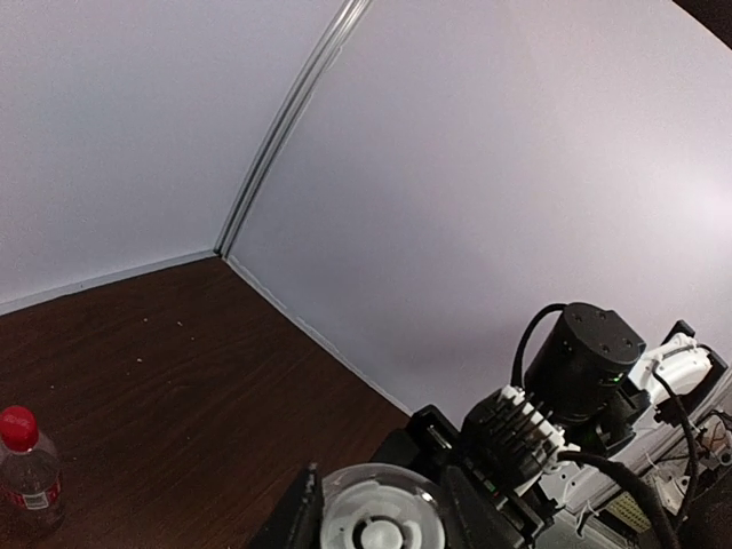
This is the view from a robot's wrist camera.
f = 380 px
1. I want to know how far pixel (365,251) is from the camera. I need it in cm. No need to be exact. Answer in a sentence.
Relative to the camera, pixel (365,251) sits at a depth of 74 cm.
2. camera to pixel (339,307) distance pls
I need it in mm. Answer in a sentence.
In camera coordinates, pixel (339,307) has a depth of 781 mm.
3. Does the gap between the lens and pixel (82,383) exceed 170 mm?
Yes.
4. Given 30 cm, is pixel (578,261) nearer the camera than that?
No.
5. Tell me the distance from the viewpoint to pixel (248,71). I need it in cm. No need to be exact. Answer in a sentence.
Pixel (248,71) sits 57 cm from the camera.
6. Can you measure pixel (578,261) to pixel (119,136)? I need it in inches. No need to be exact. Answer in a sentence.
A string stretched from pixel (578,261) to pixel (119,136) would measure 29 in.
